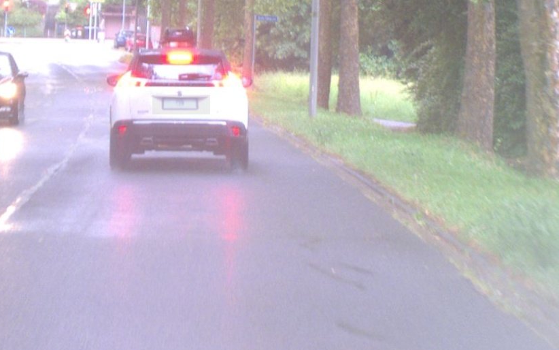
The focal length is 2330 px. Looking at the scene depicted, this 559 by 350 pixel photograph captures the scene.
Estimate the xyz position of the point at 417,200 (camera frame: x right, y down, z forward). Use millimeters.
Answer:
(1365, 252, 23064)

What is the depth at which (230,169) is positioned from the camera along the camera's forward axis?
89.9 feet

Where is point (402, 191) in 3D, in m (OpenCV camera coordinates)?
(1.28, 0.17, 24.41)

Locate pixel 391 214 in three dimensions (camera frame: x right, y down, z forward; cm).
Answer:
(100, 35, 2082)

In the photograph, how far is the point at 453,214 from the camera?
816 inches

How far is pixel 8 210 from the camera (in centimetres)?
2133

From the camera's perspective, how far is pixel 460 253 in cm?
1711

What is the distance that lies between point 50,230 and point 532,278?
475 centimetres

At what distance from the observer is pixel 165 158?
2862cm

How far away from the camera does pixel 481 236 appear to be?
18.4 meters

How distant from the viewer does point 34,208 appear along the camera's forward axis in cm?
2044

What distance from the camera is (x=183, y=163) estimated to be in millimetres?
28916

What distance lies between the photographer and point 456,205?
2125 centimetres
